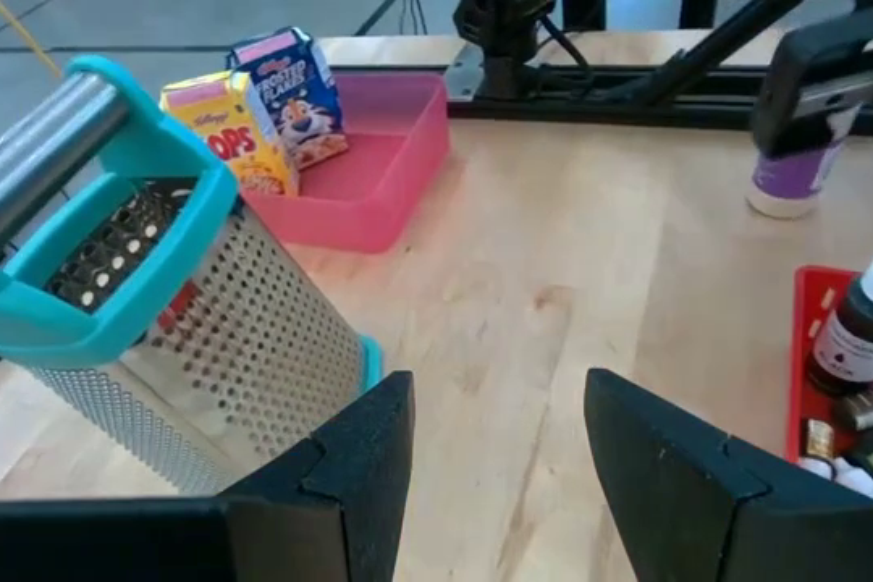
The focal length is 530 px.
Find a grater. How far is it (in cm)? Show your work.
Location: (154, 306)
Edges: (49, 386), (243, 204)
Apparent span = √((243 - 49)² + (386 - 204)²) = 266 px
True span ≈ 11.3 cm
Distance from the camera = focal length × true span / apparent span = 530 × 11.3 / 266 = 22.5 cm
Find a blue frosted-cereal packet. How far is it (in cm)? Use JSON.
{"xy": [283, 62], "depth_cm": 48.3}
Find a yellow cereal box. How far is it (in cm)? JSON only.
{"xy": [210, 102], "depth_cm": 44.2}
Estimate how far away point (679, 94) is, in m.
0.464
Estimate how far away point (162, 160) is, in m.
0.243
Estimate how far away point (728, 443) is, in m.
0.072
